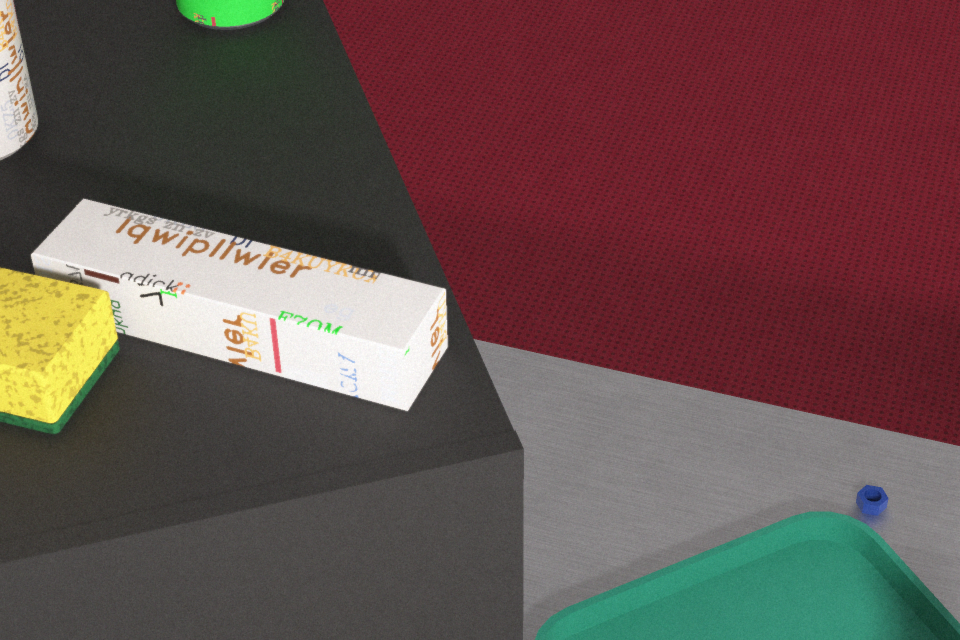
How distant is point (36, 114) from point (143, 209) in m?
0.100

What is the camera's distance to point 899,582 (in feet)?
4.030

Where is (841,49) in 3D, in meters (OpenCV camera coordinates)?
(0.650, -0.486, 3.241)

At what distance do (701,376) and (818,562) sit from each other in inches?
52.70

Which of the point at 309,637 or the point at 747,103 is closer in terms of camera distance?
the point at 309,637

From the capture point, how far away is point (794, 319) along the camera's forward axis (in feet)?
8.801

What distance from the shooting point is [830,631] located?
1211 mm

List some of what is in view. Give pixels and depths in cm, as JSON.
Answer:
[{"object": "nut", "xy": [874, 495], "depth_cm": 130.4}]

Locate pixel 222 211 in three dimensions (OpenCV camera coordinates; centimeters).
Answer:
(-13.6, -5.7, 94.9)

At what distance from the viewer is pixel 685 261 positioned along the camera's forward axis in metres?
2.790

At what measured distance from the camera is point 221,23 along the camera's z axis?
42.43 inches

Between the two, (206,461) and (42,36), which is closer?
(206,461)

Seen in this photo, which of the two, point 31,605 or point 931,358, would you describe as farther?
point 931,358

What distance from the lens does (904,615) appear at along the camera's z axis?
1221 mm

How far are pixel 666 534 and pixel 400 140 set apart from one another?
183.9cm

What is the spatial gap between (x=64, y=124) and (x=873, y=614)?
24.58 inches

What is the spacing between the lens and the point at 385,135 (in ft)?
10.029

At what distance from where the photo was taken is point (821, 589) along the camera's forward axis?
1.239m
